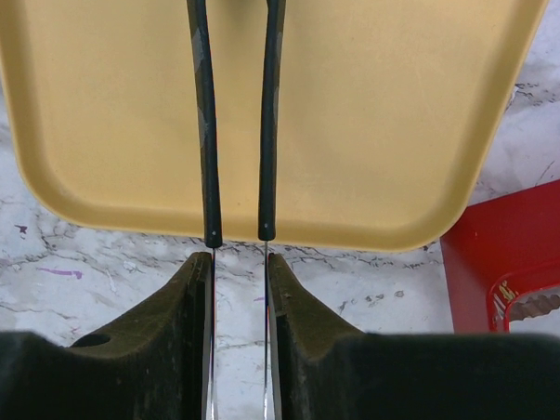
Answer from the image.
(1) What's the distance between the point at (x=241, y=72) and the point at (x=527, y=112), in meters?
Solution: 0.140 metres
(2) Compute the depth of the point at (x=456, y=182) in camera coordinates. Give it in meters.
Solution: 0.210 metres
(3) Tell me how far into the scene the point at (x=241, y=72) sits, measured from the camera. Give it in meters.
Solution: 0.181 metres
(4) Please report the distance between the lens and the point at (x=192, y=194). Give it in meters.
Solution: 0.209 metres
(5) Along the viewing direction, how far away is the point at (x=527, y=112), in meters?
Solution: 0.203 metres
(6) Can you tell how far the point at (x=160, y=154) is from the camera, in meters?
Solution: 0.197 metres
